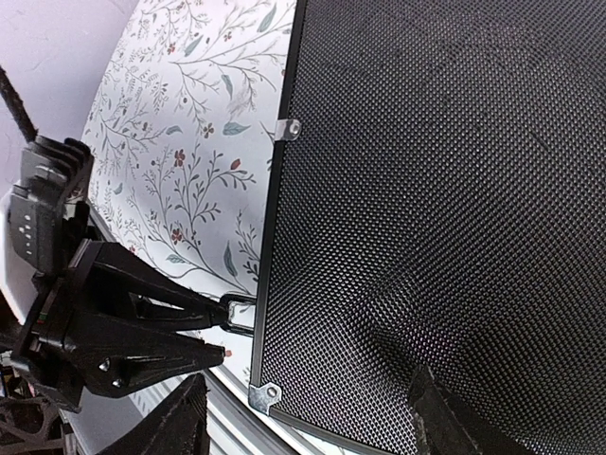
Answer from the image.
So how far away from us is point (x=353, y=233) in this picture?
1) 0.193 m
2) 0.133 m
2
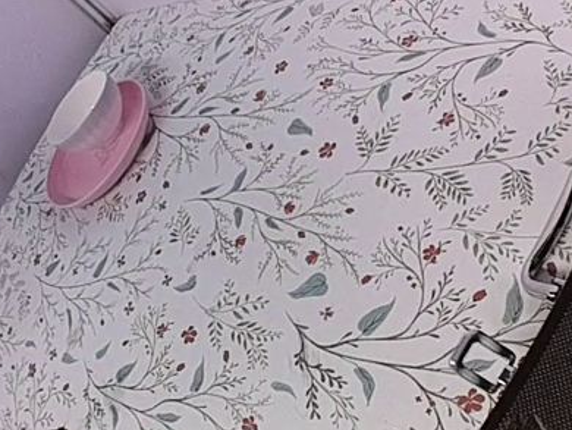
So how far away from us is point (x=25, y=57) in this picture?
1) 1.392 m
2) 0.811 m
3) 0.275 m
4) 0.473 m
2
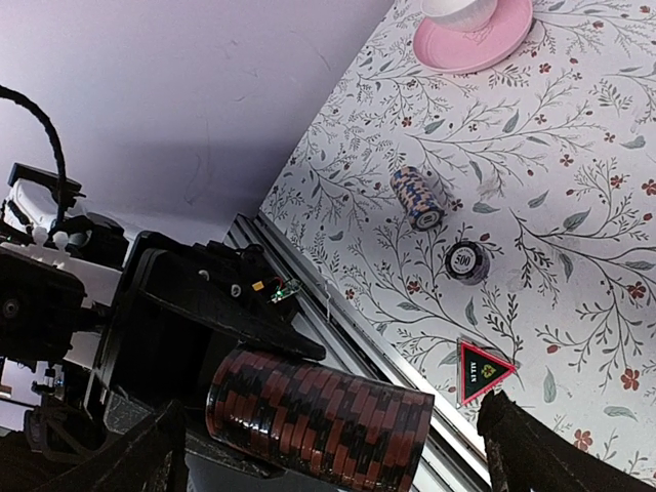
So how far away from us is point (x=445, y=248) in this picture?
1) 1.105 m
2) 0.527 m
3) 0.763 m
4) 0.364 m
4
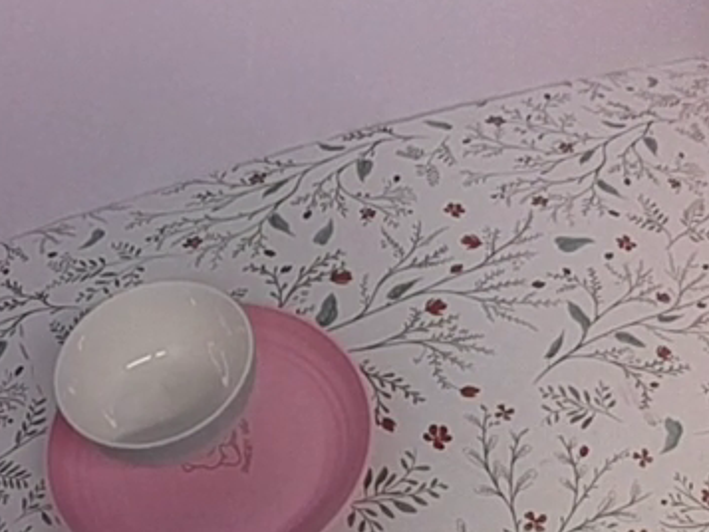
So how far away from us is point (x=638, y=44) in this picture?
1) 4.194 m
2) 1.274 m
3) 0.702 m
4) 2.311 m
3
